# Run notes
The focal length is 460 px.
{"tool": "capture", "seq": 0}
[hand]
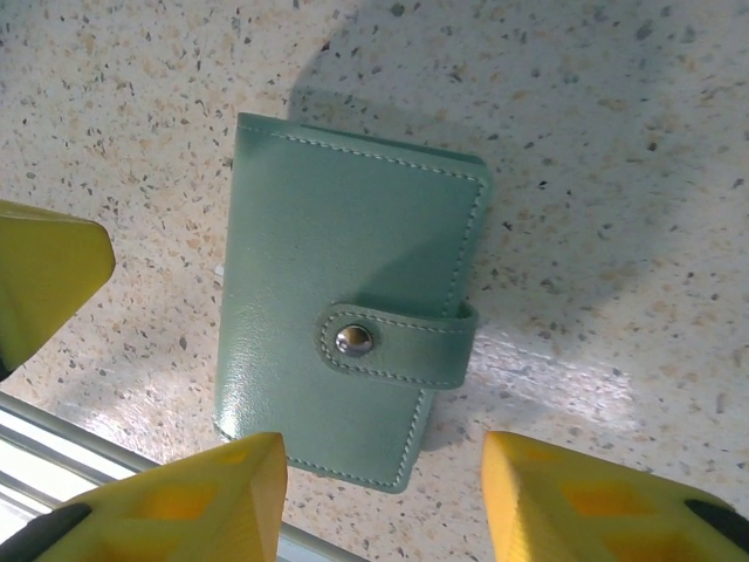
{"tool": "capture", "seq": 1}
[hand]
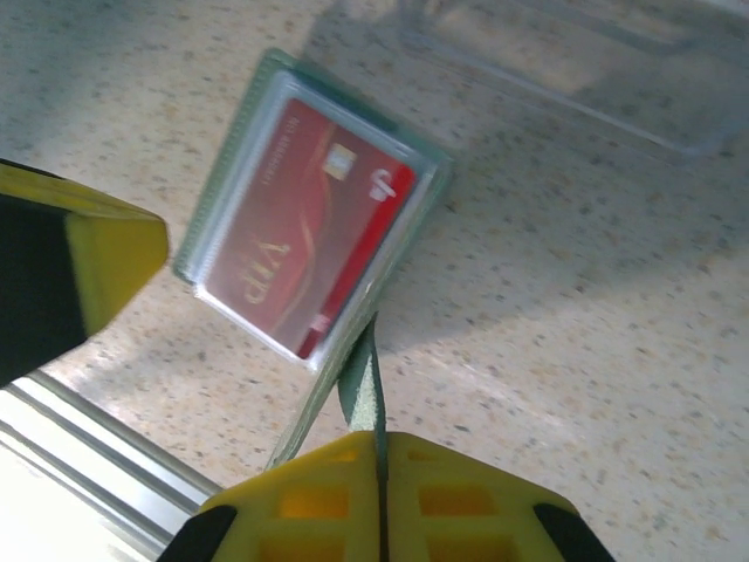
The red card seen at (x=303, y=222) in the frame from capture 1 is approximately 57 mm in width.
